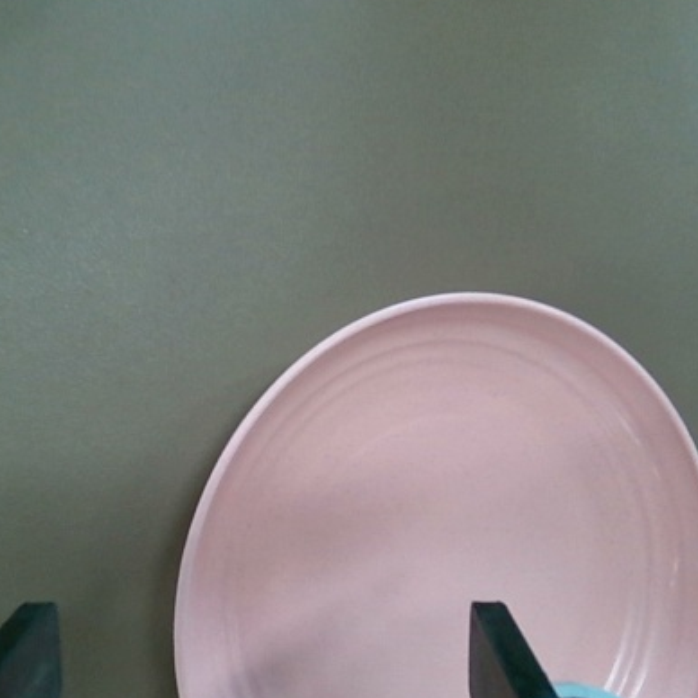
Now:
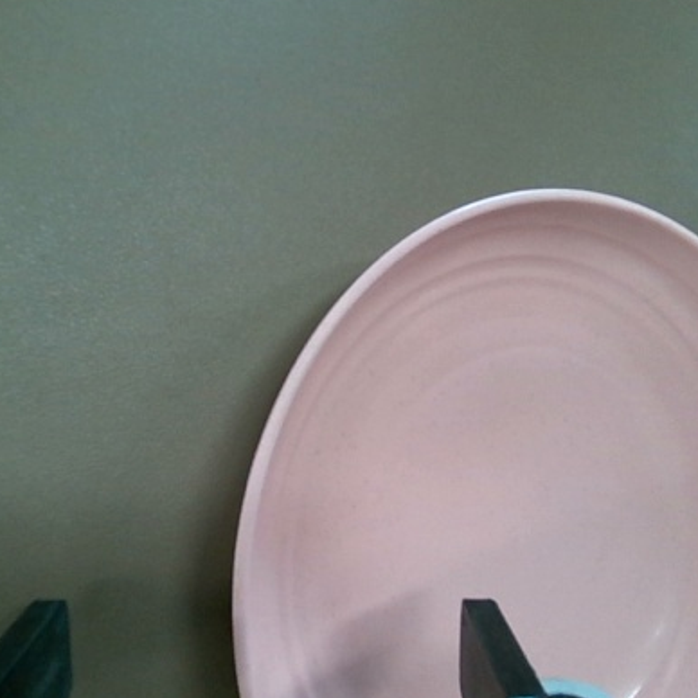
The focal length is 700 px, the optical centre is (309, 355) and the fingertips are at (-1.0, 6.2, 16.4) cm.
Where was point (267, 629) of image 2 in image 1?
[207, 630]
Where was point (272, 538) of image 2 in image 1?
[212, 564]
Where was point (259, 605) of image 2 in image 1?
[200, 611]
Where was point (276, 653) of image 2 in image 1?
[214, 650]
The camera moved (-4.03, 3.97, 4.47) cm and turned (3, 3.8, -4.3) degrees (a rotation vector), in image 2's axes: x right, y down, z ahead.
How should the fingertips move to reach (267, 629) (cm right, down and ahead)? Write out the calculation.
Same point in image 1: (207, 630)
Lens distortion: small
With the camera's turn undone = (207, 630) rotated by (-3, -3.8, 4.3) degrees = (134, 667)
Parallax in x = 134 - 267 = -133 px
Pixels from centre = 134 - 309 = -175 px
Depth = (focal length × move right - pixels from centre × move ahead) / parallax = (700 × (-4.03) - (-175) × 4.47) / (-133) = (-2821 - (-782.25)) / (-133) = -2038.75 / (-133) = 15.3 cm
Right of the camera = (x - centre x) × depth / focal length = (267 - 309) × 15.3 / 700 = -0.9 cm
Down from the camera = (y - centre y) × depth / focal length = (629 - 355) × 15.3 / 700 = 6.0 cm
From the fingertips = (right, down, depth) - fingertips = (-0.9, 6.0, 15.3) - (-1.0, 6.2, 16.4) = (0.1, -0.2, -1.1) cm
If I closed now, would that point be between the fingertips? yes
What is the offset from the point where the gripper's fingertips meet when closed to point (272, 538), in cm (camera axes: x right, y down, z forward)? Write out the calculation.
Same point in image 1: (212, 564)
Lens distortion: small
With the camera's turn undone = (212, 564) rotated by (-3, -3.8, 4.3) degrees = (145, 598)
Parallax in x = 145 - 272 = -127 px
Pixels from centre = 145 - 309 = -164 px
Depth = (focal length × move right - pixels from centre × move ahead) / parallax = (700 × (-4.03) - (-164) × 4.47) / (-127) = (-2821 - (-733.08)) / (-127) = -2087.92 / (-127) = 16.4 cm
Right of the camera = (x - centre x) × depth / focal length = (272 - 309) × 16.4 / 700 = -0.9 cm
Down from the camera = (y - centre y) × depth / focal length = (538 - 355) × 16.4 / 700 = 4.3 cm
From the fingertips = (right, down, depth) - fingertips = (-0.9, 4.3, 16.4) - (-1.0, 6.2, 16.4) = (0.1, -1.9, 0.0) cm
If I closed now, would that point be between the fingertips? no
